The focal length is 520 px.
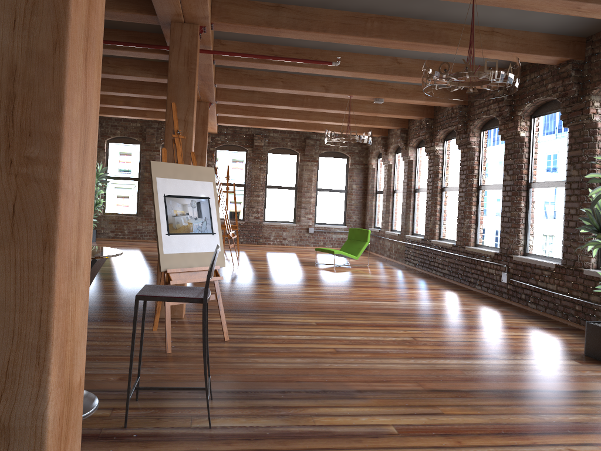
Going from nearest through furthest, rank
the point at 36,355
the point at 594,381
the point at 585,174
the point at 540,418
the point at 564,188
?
the point at 36,355 → the point at 540,418 → the point at 594,381 → the point at 585,174 → the point at 564,188

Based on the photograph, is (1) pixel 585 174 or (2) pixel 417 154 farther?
(2) pixel 417 154

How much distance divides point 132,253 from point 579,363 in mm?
9064

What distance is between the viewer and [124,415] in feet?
9.77

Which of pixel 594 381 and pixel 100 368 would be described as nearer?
pixel 100 368

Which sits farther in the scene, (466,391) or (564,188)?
(564,188)

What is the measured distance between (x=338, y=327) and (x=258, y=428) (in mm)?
2592

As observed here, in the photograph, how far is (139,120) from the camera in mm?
14239

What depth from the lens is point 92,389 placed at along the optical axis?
3353 mm

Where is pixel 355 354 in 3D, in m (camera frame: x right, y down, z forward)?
(0.47, 1.31, 4.44)

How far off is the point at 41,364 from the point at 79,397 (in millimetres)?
291

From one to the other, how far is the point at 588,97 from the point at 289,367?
468cm

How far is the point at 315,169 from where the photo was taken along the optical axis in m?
15.1

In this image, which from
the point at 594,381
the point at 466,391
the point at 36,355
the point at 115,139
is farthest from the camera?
the point at 115,139

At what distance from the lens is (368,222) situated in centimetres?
1484

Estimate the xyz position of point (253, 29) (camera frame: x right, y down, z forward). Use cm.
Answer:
(-51, -186, 564)

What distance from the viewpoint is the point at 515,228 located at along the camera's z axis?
24.6ft

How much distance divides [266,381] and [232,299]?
302 cm

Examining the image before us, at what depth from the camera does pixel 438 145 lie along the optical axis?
1036 cm

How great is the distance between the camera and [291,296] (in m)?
7.09

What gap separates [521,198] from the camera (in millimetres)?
7449

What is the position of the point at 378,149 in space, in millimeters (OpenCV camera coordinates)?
(2122, -1408, 14084)

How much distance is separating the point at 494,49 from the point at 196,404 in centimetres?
495
